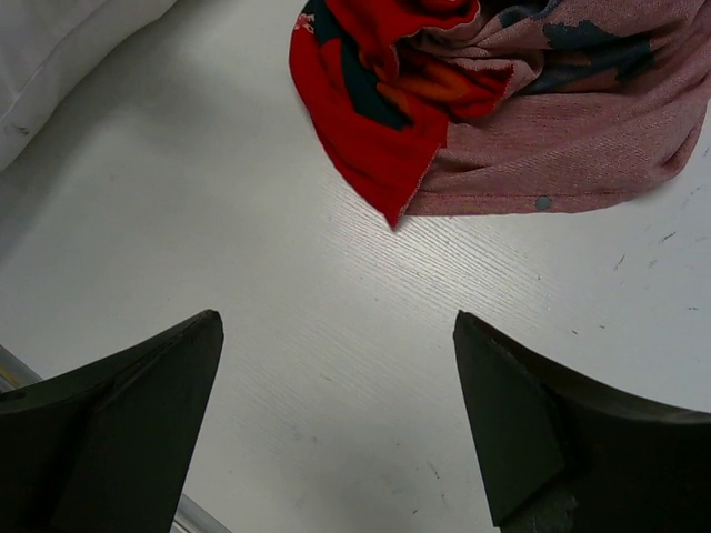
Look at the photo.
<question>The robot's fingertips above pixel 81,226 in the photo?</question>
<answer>No.</answer>
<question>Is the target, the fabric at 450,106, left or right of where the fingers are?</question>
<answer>To bring the tool in line with the fabric at 450,106, nudge it right.</answer>
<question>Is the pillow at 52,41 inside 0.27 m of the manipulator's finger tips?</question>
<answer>no</answer>
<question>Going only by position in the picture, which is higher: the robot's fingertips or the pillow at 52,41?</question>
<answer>In the picture, the pillow at 52,41 appears higher than the robot's fingertips.</answer>
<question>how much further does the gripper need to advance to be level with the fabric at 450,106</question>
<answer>The gripper's remaining advance to be level with the fabric at 450,106 is 270 mm.</answer>
